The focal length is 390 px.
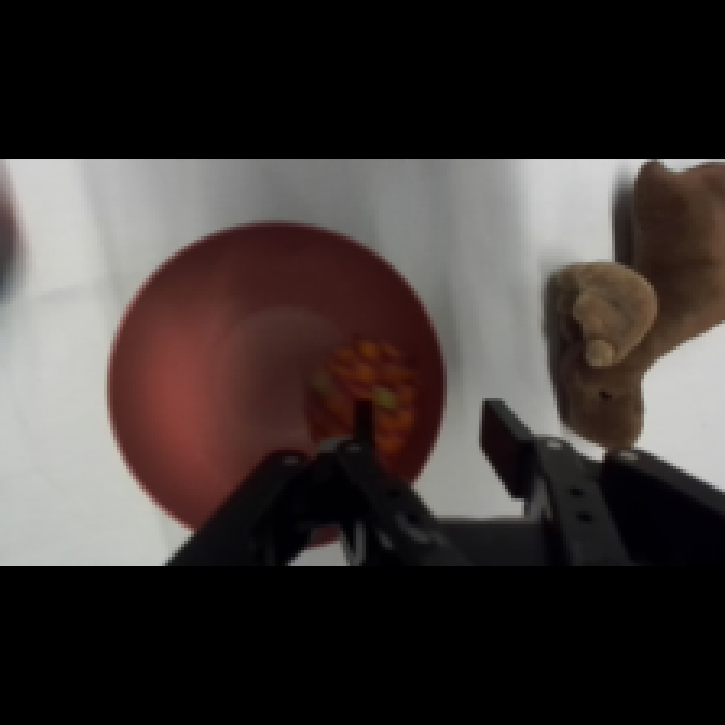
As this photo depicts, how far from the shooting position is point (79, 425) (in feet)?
0.83

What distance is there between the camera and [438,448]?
286 mm

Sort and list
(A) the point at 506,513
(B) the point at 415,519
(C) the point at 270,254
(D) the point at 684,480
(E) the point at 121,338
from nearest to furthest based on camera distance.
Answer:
1. (B) the point at 415,519
2. (D) the point at 684,480
3. (E) the point at 121,338
4. (C) the point at 270,254
5. (A) the point at 506,513

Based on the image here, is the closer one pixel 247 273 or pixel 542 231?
pixel 247 273

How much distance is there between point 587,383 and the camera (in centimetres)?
25.5

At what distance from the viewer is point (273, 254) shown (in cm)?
22.0

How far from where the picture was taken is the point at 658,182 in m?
0.24

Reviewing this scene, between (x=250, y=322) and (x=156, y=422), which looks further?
(x=250, y=322)

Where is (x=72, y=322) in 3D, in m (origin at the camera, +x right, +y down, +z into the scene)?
(-0.181, -0.028, 0.244)

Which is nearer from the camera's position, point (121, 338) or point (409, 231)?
point (121, 338)

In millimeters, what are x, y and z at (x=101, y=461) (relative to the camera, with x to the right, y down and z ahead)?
(-172, 62, 257)

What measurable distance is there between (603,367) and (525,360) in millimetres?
52

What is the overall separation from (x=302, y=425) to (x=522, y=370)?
16.4 cm

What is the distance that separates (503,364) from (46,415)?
307 millimetres

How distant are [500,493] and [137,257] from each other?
0.984 ft

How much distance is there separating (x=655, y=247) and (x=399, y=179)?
0.17m

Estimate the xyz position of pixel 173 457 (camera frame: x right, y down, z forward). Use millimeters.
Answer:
(-113, 54, 232)

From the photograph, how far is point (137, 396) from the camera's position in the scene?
8.46 inches

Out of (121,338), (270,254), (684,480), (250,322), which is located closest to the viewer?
(684,480)

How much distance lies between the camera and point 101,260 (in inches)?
9.50

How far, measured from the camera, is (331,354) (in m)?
0.26

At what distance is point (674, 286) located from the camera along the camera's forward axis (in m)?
0.24

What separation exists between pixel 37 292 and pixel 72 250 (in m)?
0.03
